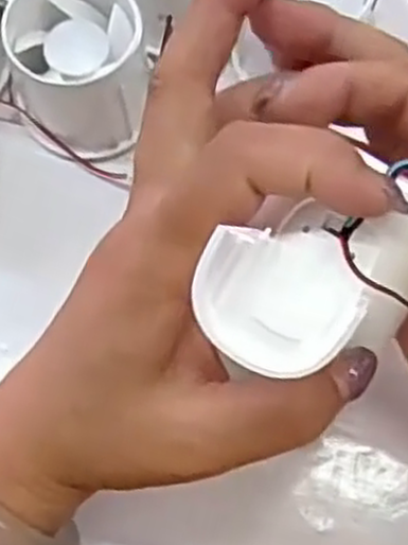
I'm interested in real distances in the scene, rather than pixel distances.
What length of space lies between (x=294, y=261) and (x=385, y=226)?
1.00 inches

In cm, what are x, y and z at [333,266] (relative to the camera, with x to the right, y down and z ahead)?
(3.4, -0.1, 21.5)

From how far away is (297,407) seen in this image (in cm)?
20.7

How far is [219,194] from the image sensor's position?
207 mm

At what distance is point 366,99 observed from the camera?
0.726ft

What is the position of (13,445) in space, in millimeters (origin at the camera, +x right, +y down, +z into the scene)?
(-55, 50, 240)

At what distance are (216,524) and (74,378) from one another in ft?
0.345

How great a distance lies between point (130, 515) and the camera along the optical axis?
0.986 feet

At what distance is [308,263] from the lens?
0.217m

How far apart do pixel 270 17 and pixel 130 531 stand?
18.3 cm

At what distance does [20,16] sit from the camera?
324 mm

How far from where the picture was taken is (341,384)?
212mm

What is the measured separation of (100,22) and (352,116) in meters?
0.145

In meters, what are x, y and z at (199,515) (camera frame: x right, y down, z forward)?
(-0.002, 0.091, 0.304)

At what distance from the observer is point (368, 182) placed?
0.201 meters

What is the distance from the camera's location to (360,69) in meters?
0.221
